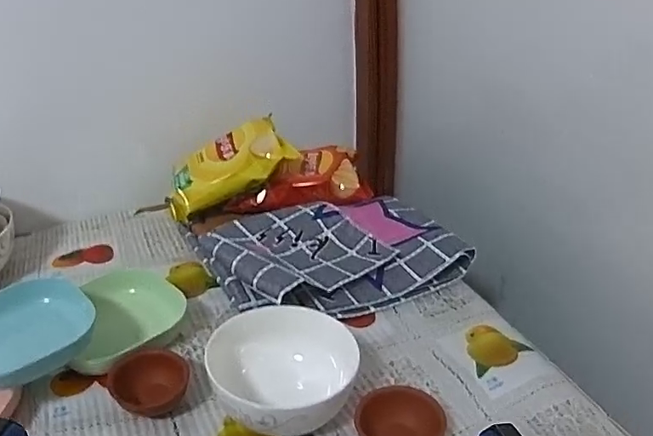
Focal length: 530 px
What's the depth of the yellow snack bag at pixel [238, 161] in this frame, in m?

approx. 0.674 metres

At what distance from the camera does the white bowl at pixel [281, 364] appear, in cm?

approx. 45.6 centimetres

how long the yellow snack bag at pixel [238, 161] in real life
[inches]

approx. 6.7 inches

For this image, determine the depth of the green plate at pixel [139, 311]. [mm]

approx. 556 millimetres

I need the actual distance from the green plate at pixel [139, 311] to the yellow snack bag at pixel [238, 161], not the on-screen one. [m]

approx. 0.244 metres

